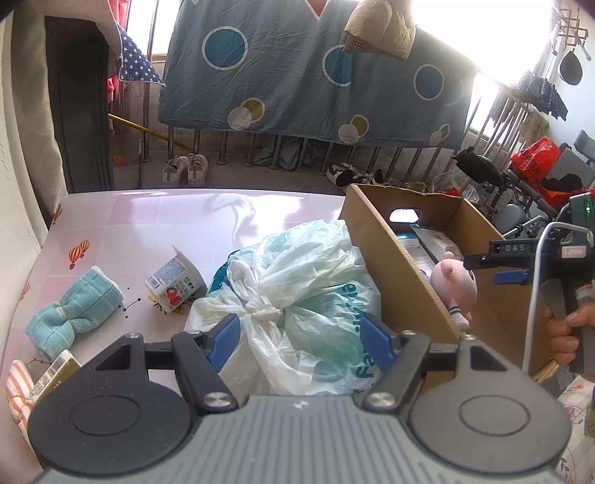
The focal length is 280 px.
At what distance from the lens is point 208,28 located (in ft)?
2.955

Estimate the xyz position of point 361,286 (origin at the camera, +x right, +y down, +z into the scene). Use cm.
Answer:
(6.6, 3.6, 30.0)

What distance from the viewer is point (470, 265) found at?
0.286 meters

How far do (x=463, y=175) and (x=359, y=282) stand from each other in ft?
5.769

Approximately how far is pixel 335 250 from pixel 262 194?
11.42 inches

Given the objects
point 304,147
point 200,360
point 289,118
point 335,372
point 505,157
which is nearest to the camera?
point 200,360

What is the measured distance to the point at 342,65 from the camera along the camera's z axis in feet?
3.761

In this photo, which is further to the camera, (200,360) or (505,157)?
(505,157)

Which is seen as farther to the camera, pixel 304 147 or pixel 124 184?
pixel 304 147

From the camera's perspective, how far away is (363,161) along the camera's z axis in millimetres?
1624

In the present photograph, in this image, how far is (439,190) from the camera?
5.716 feet

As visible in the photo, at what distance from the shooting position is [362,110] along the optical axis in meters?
1.330

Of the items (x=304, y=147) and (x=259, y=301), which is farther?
(x=304, y=147)

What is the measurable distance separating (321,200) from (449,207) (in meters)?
0.277

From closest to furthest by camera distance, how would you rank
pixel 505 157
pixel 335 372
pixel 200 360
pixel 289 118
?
pixel 200 360 → pixel 335 372 → pixel 289 118 → pixel 505 157

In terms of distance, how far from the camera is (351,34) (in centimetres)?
68.7

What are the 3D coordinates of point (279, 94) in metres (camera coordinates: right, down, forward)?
(-0.107, -0.793, 1.217)

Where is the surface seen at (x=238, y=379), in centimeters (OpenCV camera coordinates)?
(-5.8, 11.7, 23.5)

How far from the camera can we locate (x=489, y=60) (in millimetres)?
1170

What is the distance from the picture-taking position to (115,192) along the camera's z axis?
0.461 m

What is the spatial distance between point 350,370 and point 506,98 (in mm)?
2152

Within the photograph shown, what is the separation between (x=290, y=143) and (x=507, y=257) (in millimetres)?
1419

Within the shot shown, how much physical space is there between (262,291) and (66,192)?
1.726 ft
